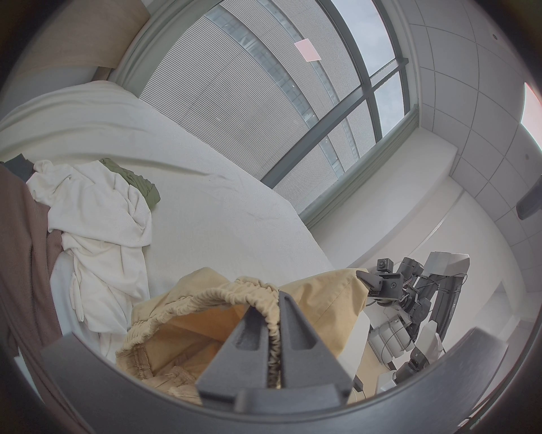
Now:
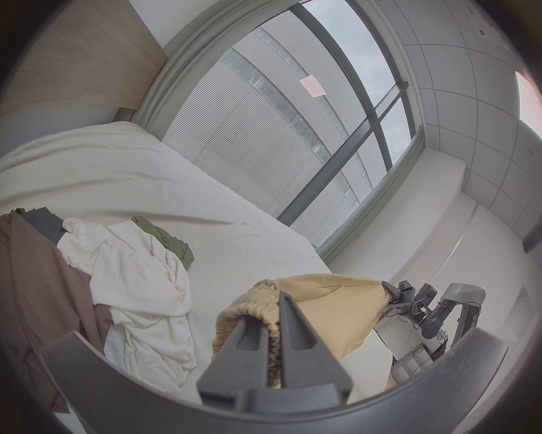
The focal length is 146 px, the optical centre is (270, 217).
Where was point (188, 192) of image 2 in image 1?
[163, 143]
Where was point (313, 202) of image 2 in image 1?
[297, 166]
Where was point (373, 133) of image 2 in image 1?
[365, 101]
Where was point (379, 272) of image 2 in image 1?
[358, 242]
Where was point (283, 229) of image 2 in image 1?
[265, 190]
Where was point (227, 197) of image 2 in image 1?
[206, 152]
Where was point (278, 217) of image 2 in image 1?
[261, 179]
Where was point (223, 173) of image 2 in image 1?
[203, 131]
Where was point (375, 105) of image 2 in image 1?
[371, 74]
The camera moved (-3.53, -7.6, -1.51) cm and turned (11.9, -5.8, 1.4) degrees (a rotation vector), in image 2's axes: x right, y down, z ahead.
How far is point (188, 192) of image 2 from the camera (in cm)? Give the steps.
Match in image 1: (163, 143)
Lens distortion: too large to triangulate
Estimated depth ≈ 56.9 cm
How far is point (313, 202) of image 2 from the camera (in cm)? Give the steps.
Match in image 1: (297, 166)
Lens distortion: small
With the camera's turn undone = (297, 166) rotated by (-11.9, 5.8, -1.4) degrees = (310, 197)
Parallax in y = 197 − 202 = -5 px, too small to triangulate
Estimated depth ≈ 156.2 cm
